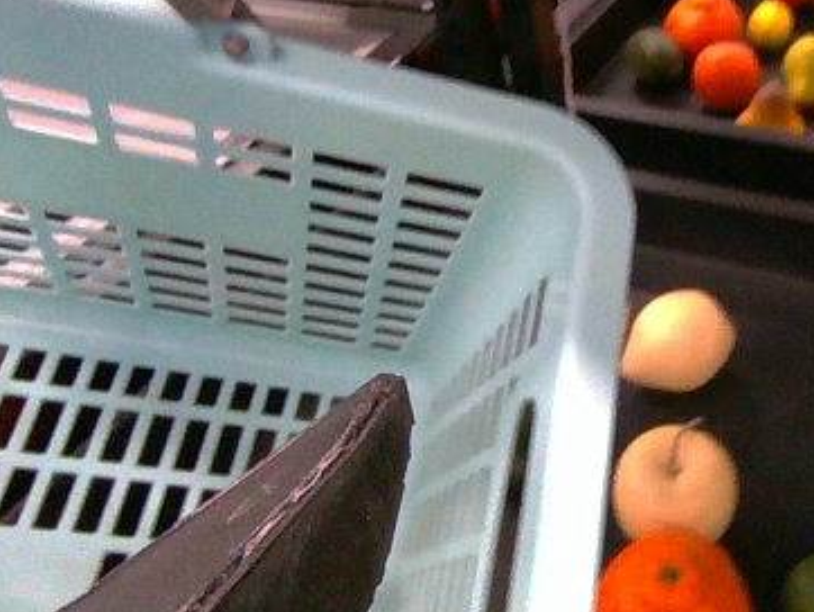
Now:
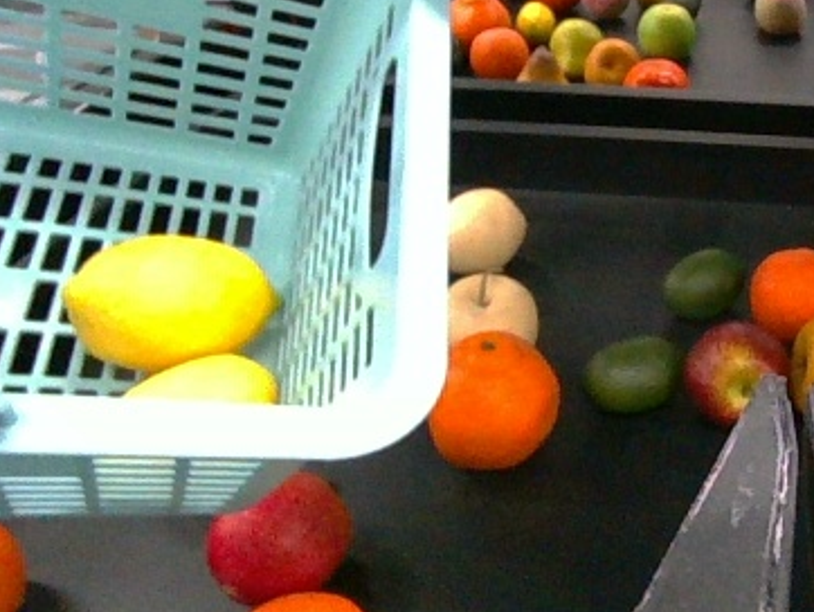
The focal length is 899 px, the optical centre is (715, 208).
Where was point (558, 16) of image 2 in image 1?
[797, 20]
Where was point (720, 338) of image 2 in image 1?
out of view
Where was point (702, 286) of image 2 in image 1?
out of view
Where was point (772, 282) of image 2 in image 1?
out of view
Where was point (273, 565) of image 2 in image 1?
out of view
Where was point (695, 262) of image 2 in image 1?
out of view
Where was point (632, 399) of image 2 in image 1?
out of view
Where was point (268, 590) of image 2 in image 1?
out of view
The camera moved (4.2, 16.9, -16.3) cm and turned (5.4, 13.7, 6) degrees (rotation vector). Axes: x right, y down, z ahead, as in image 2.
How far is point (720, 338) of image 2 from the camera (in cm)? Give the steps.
In image 1: out of view, so can't triangulate
Depth ≈ 69.6 cm
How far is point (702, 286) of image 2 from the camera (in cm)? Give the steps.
In image 1: out of view, so can't triangulate
Depth ≈ 80.3 cm
